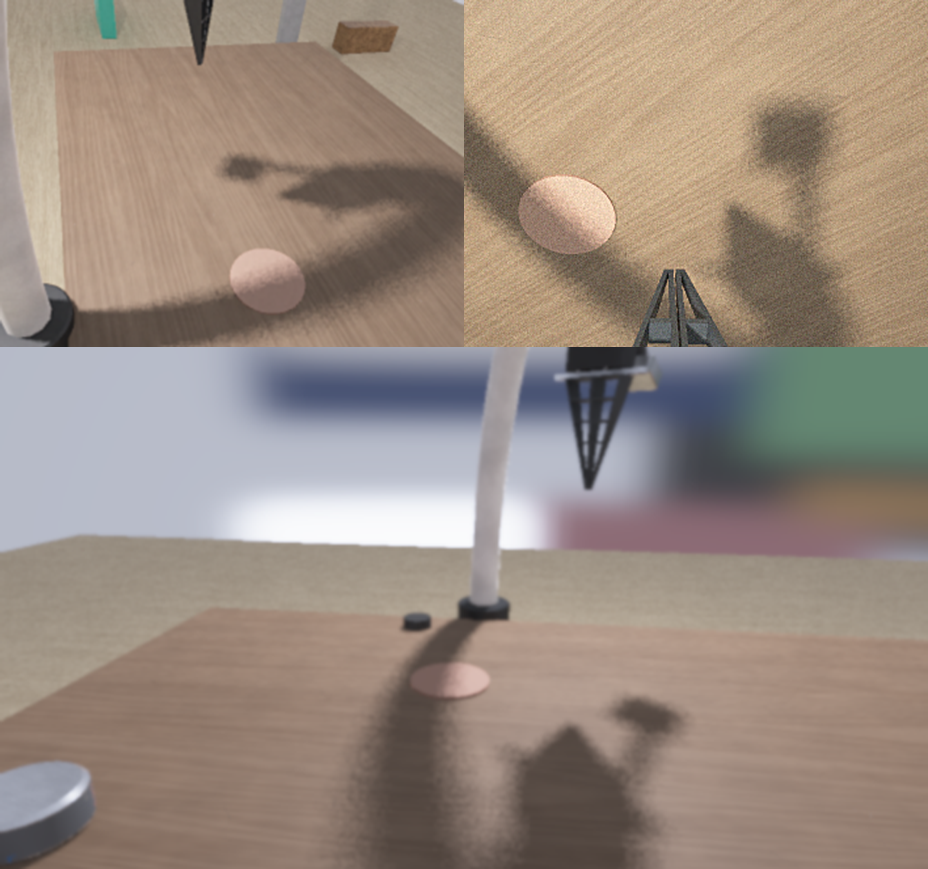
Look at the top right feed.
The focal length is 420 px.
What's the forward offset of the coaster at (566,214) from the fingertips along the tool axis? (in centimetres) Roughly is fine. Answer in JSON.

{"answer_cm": 23}

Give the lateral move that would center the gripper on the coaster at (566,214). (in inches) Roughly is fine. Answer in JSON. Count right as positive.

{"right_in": -4}

